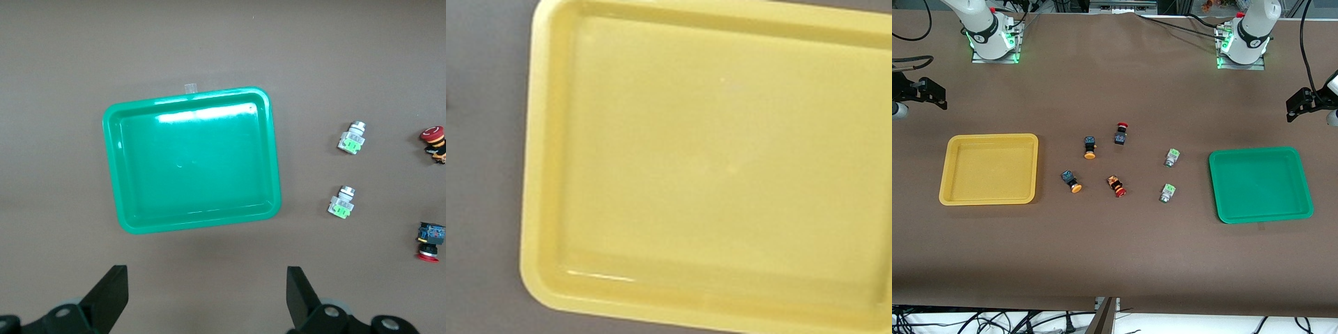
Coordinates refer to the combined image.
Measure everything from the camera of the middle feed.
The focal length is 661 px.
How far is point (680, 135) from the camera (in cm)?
55.1
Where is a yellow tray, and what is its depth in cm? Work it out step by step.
Pixel: (739, 160)
Opposite edges: (717, 329), (755, 1)
Size in the image = √((755 − 717)² + (329 − 1)²) = 330 px
Physical size ≈ 27.1 cm
Distance = focal length × physical size ÷ size in the image = 661 × 27.1 ÷ 330 = 54.3 cm
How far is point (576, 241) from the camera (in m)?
0.58
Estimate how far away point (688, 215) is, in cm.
56.6
